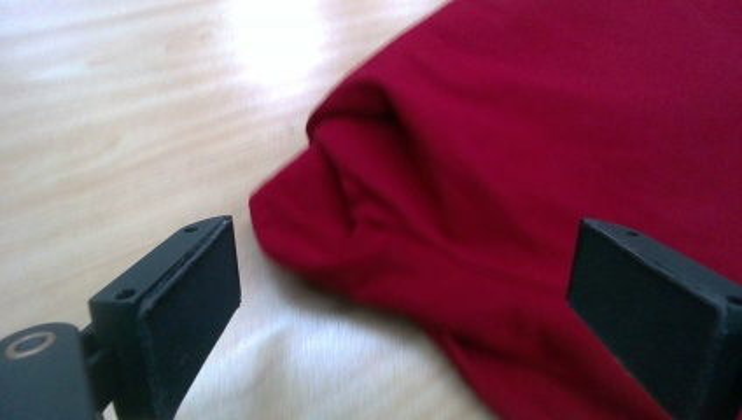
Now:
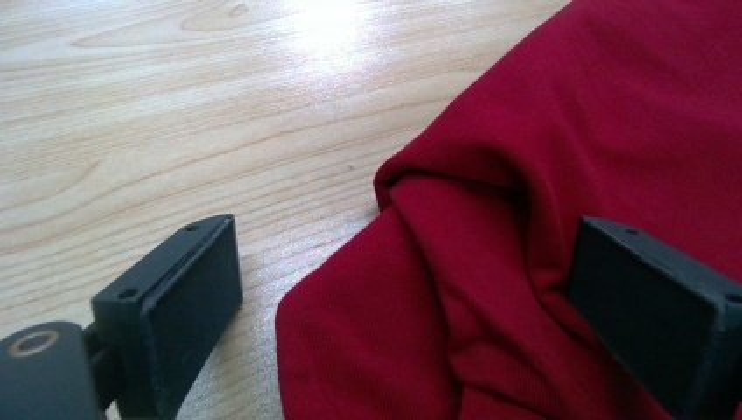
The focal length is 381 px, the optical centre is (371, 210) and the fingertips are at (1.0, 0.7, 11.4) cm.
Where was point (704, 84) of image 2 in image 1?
[510, 57]
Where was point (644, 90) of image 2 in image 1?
[468, 62]
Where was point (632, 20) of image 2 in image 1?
[460, 26]
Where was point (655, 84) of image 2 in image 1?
[477, 58]
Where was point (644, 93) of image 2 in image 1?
[468, 64]
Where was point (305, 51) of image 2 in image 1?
[260, 59]
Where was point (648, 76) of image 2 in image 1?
[471, 54]
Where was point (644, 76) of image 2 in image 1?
[468, 54]
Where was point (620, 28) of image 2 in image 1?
[453, 31]
